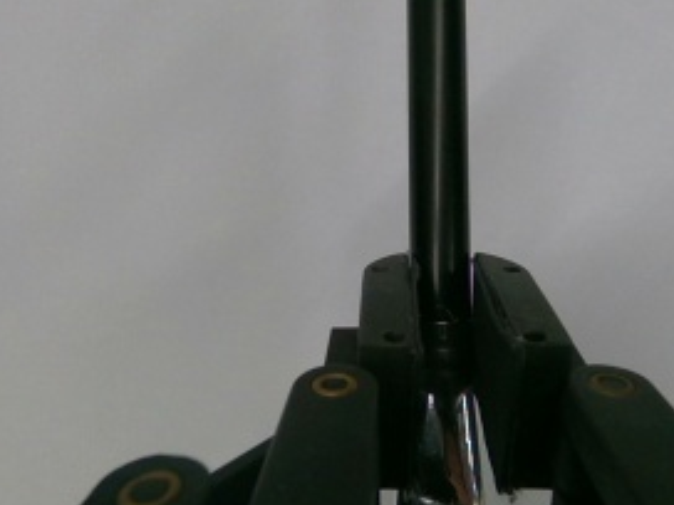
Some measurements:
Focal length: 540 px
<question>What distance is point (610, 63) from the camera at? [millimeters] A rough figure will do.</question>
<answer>169 millimetres</answer>
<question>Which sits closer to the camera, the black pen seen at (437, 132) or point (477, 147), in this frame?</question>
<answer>The black pen seen at (437, 132)</answer>
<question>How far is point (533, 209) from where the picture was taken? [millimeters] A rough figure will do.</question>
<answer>167 millimetres</answer>
